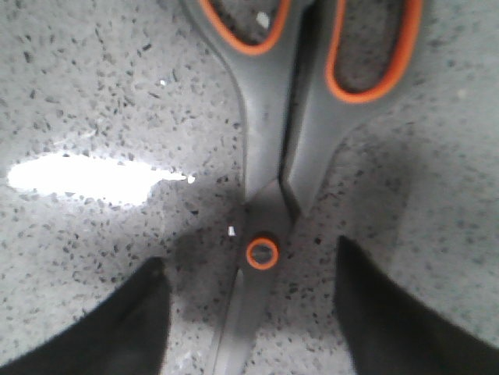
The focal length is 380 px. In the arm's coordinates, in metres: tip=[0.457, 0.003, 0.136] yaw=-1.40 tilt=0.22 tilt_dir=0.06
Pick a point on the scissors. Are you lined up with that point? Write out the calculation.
Scissors: at (288, 148)
Where the gripper would land: (255, 270)
Offset right in the picture ≈ 0.012 m
Offset up in the picture ≈ 0.041 m
Picture right, in the arm's axes = (cos(yaw), sin(yaw)) = (cos(-1.40), sin(-1.40)) = (0.170, -0.985)
Picture up, in the arm's axes = (-sin(yaw), cos(yaw)) = (0.985, 0.170)
Move = offset right * picture right + offset up * picture up = 0.012 * (0.170, -0.985) + 0.041 * (0.985, 0.170) = (0.042, -0.005) m
Target = tip + move = (0.457, 0.003) + (0.042, -0.005) = (0.499, -0.002) m
Length of the move = sqrt(0.042^2 + (-0.005)^2) = 0.042 m
Lined up (within 0.02 m)? 0.042 >= 0.02, so no
